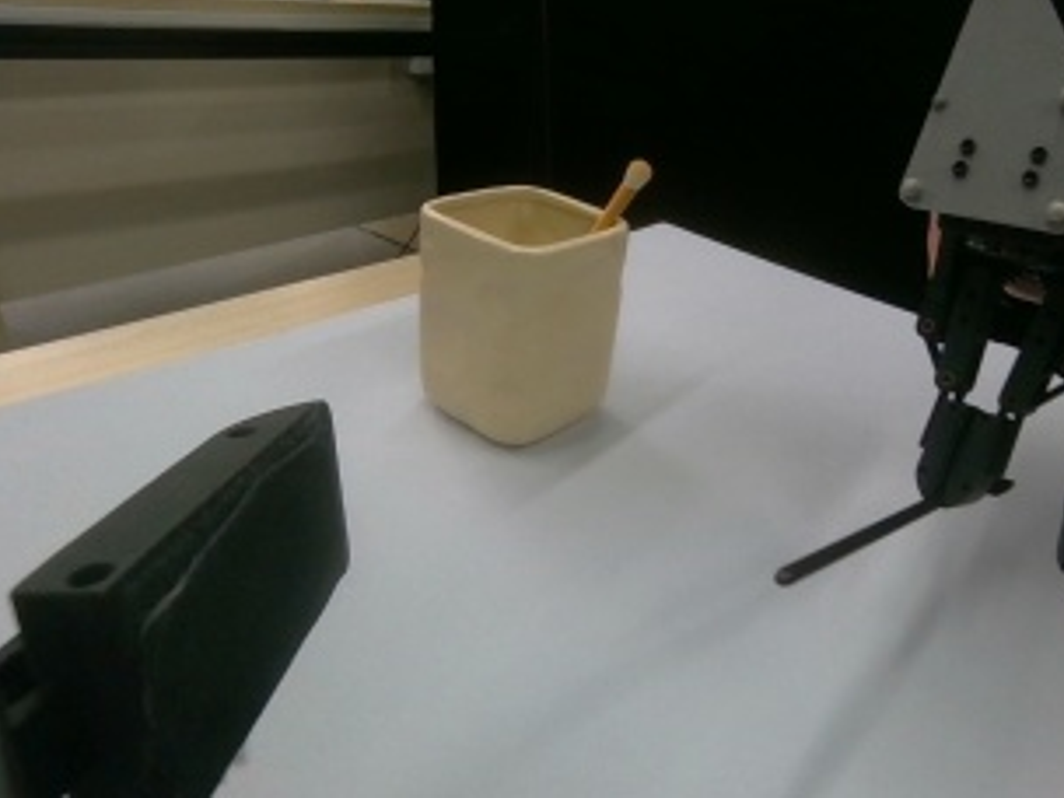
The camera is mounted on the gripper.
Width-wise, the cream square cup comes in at 4 inches.
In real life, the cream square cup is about 5 inches long.
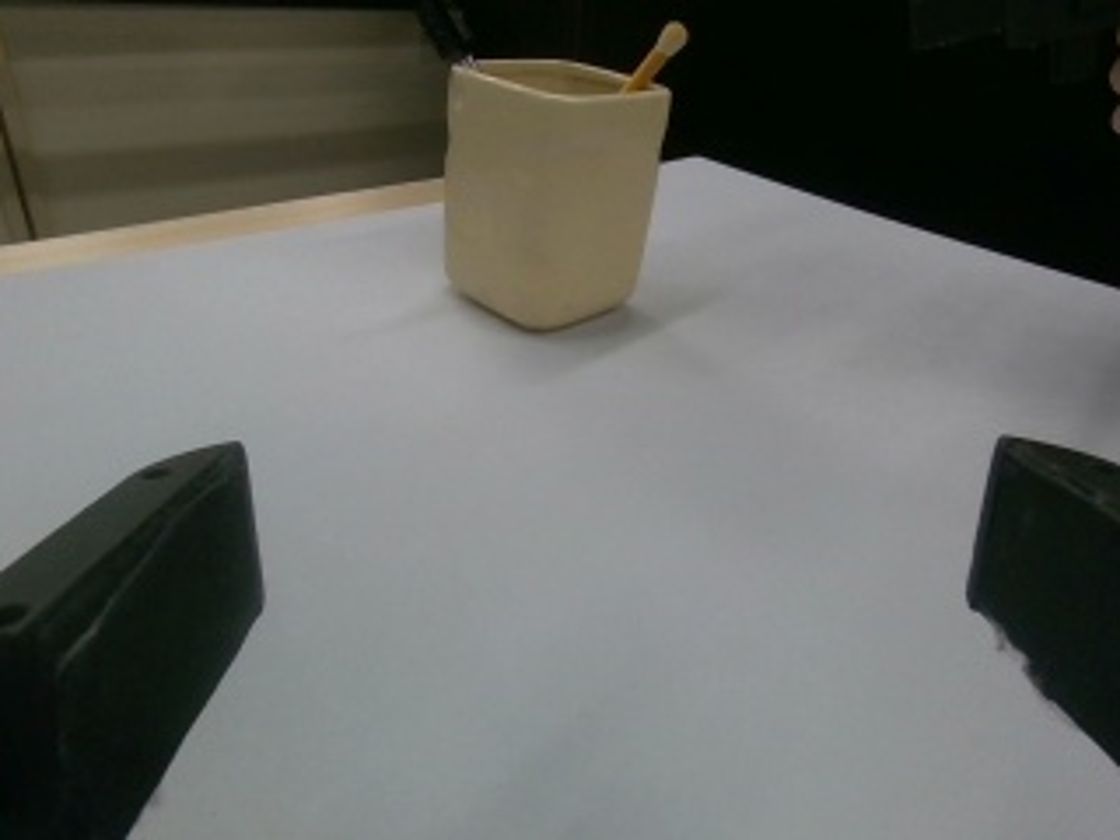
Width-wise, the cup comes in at 4 inches.
